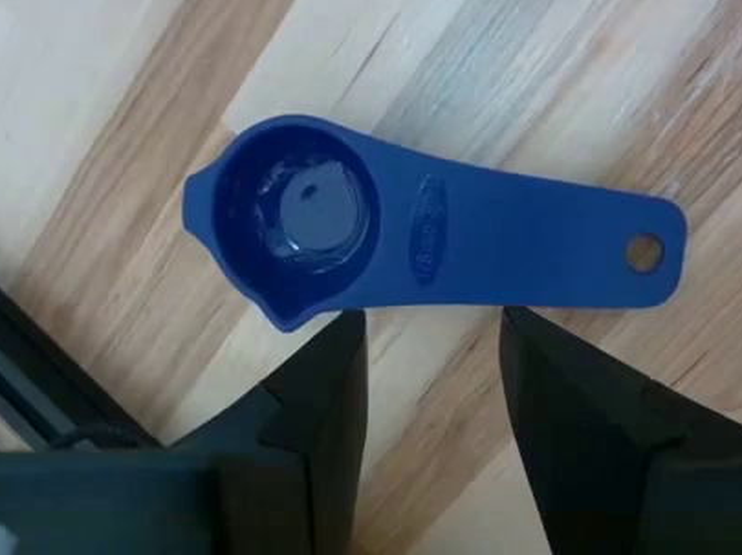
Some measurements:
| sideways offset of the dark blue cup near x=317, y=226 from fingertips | left: 2.8 centimeters |
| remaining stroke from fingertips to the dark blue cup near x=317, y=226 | 7.0 centimeters |
